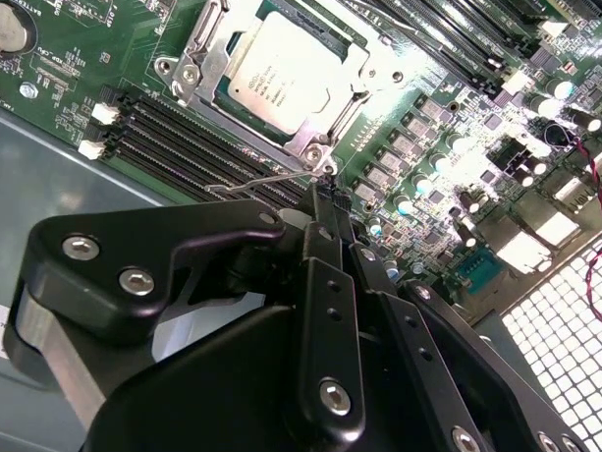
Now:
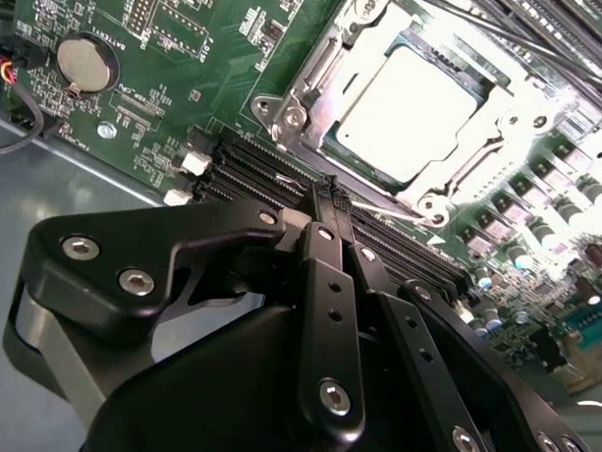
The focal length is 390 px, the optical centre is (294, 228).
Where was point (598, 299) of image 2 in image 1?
[474, 241]
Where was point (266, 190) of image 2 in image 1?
[174, 144]
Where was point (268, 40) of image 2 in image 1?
[163, 7]
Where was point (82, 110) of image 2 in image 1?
[5, 72]
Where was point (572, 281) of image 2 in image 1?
[454, 229]
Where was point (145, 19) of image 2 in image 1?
out of view
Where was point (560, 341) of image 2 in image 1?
[455, 291]
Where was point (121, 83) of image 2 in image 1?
[39, 46]
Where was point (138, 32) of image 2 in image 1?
[52, 0]
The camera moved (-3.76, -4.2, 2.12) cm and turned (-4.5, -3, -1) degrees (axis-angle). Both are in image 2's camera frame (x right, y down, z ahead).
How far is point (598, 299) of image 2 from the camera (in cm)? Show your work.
Match in image 1: (474, 241)
Lens distortion: small
With the camera's turn undone = (474, 241) rotated by (4.5, 3, 1) degrees = (499, 214)
Disparity in x = 499 - 598 = -99 px
Pixels from centre = 499 - 294 = 205 px
Depth = (focal length * move right - pixels from centre * move ahead) / disparity = (390 * (-3.76) - 205 * 2.12) / (-99) = (-1466.4 - 434.6) / (-99) = -1901 / (-99) = 19.2 cm
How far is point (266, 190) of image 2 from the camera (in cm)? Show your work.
Match in image 1: (174, 144)
Lens distortion: small
With the camera's turn undone = (174, 144) rotated by (4.5, 3, 1) degrees = (196, 111)
Disparity in y = 111 - 190 = -79 px
Pixels from centre = 111 - 228 = -117 px
Depth = (focal length * move down - pixels from centre * move ahead) / disparity = (390 * (-4.2) - (-117) * 2.12) / (-79) = (-1638 - (-248.04)) / (-79) = -1389.96 / (-79) = 17.6 cm
